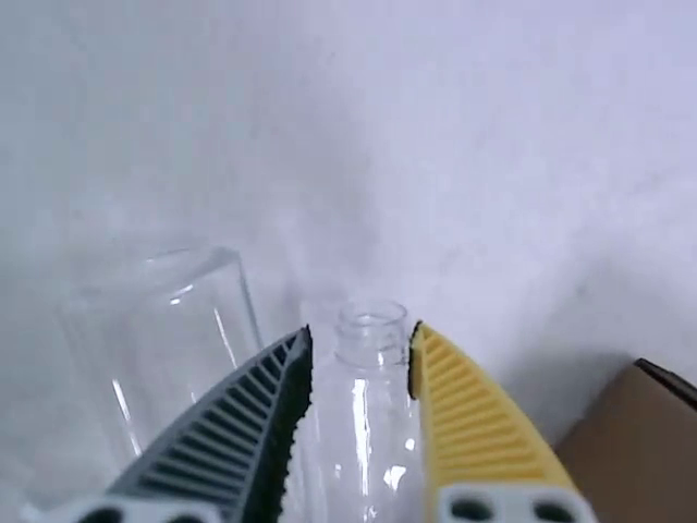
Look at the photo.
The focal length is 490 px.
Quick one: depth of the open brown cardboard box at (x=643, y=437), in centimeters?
14.7

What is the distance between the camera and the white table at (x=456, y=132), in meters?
0.138

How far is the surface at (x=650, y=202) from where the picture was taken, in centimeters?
14.9

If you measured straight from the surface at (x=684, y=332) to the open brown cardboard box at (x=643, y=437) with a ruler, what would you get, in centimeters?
3.8

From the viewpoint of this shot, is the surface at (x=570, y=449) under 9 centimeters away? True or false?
False

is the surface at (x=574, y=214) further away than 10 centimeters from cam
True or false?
True

